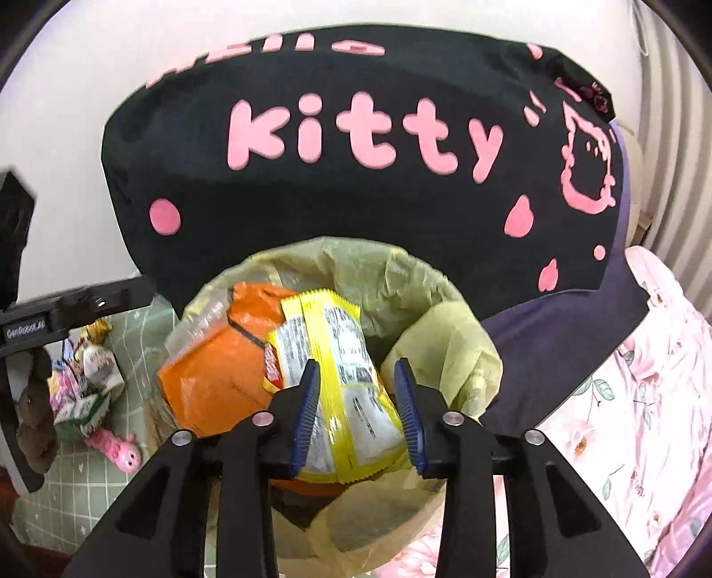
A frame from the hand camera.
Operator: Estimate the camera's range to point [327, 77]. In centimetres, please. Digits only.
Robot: 18.1
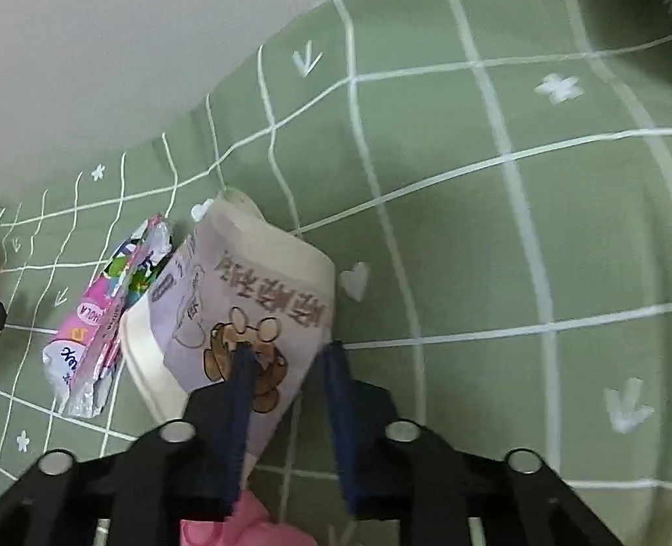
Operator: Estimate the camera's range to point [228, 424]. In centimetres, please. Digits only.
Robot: 8.3
